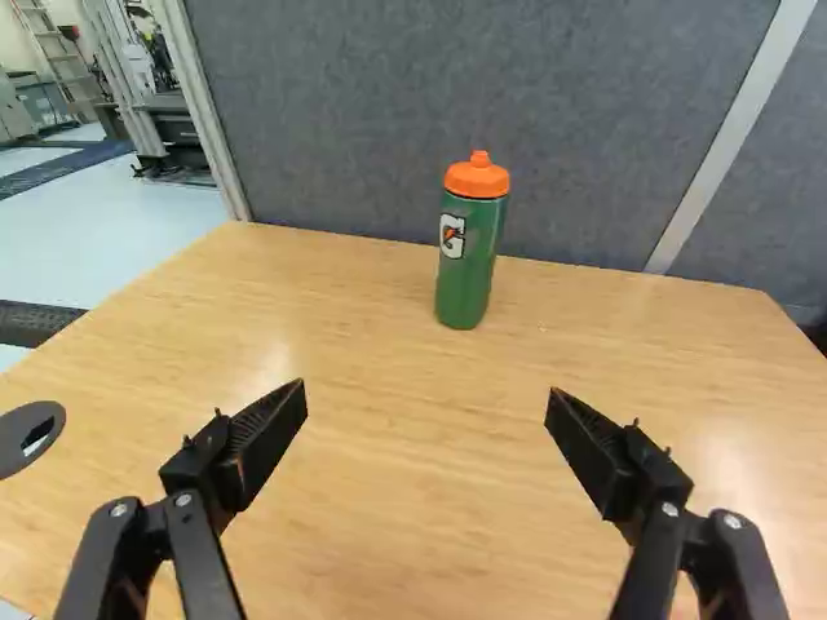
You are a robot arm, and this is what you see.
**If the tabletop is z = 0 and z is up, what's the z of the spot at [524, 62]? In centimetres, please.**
28.7 centimetres

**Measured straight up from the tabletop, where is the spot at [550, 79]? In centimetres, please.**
27.1 centimetres

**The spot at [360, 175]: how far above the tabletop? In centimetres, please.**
11.0 centimetres

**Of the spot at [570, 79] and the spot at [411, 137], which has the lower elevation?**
the spot at [411, 137]

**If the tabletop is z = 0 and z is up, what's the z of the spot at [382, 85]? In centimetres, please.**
24.9 centimetres

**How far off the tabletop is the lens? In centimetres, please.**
29.7 centimetres

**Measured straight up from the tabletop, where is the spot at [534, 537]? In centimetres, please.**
0.0 centimetres

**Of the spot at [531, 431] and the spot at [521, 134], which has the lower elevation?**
the spot at [531, 431]

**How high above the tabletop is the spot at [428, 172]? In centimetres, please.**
12.7 centimetres

